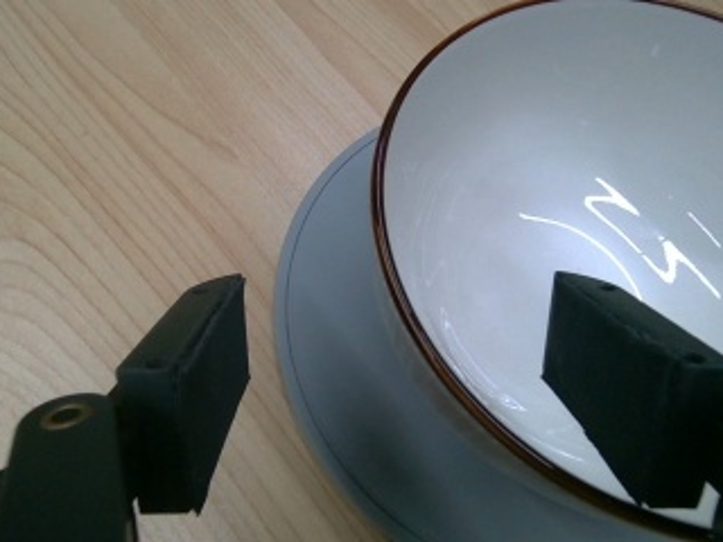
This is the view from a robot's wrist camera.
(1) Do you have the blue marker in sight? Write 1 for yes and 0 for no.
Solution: 0
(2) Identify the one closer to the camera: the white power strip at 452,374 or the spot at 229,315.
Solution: This photo doesn't show any white power strip.
